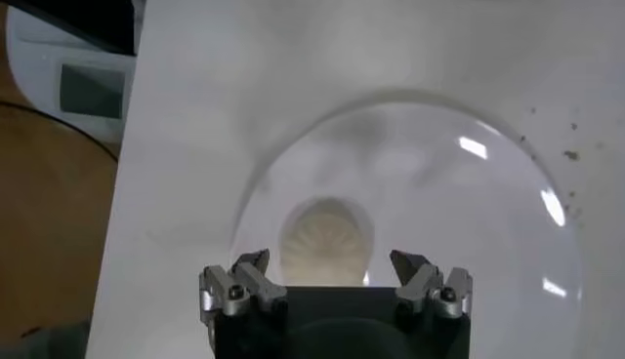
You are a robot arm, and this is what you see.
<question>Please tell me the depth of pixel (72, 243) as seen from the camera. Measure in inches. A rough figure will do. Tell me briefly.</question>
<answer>The scene depth at pixel (72, 243) is 41 inches.</answer>
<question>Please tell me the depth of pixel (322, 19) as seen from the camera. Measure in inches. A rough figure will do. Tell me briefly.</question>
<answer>The scene depth at pixel (322, 19) is 13 inches.</answer>
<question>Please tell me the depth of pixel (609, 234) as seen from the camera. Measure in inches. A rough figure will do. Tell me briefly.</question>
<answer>The scene depth at pixel (609, 234) is 13 inches.</answer>
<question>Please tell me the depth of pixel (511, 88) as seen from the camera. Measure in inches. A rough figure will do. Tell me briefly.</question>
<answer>The scene depth at pixel (511, 88) is 13 inches.</answer>
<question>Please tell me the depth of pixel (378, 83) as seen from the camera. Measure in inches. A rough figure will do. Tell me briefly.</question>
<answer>The scene depth at pixel (378, 83) is 13 inches.</answer>
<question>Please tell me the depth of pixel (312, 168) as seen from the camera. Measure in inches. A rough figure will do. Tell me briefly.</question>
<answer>The scene depth at pixel (312, 168) is 12 inches.</answer>
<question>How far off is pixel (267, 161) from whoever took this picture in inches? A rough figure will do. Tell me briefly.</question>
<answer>The distance between the lens and pixel (267, 161) is 13 inches.</answer>
